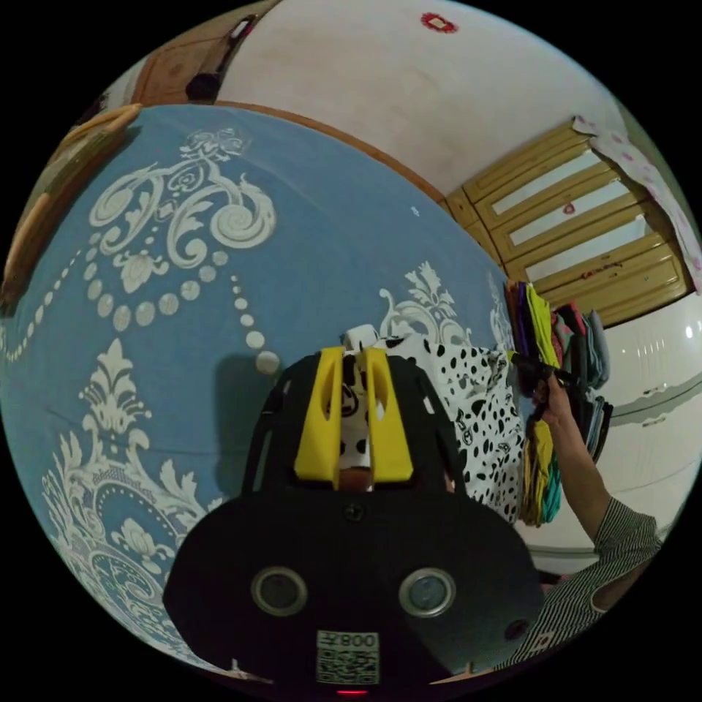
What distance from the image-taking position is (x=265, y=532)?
0.132ft

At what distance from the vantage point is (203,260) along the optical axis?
0.471 ft

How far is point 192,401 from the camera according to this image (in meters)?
0.12

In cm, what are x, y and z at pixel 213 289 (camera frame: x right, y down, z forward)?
(-12.1, -5.8, 14.6)

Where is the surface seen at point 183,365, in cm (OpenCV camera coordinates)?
(-13.1, 0.7, 12.5)

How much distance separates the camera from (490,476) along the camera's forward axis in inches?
12.74

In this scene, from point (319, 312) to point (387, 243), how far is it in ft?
0.56

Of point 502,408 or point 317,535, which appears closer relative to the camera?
point 317,535

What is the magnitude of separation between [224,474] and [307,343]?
134mm

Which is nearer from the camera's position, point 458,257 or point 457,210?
point 458,257

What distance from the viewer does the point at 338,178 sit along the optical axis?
9.88 inches

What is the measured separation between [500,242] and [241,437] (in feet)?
7.09

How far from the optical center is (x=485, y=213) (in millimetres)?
1449

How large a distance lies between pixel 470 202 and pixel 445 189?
1.199 feet

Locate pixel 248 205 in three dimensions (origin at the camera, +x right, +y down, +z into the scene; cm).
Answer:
(-11.6, -16.6, 17.2)

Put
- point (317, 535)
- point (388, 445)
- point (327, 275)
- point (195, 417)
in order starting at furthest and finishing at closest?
1. point (327, 275)
2. point (195, 417)
3. point (388, 445)
4. point (317, 535)

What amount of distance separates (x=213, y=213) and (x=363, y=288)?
0.623ft

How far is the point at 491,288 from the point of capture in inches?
21.11

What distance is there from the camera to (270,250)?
18.0cm

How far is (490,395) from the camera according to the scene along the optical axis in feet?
1.15

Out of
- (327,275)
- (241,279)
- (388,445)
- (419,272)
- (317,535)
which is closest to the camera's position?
(317,535)

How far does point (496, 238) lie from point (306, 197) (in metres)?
2.00

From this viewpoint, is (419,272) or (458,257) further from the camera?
(458,257)
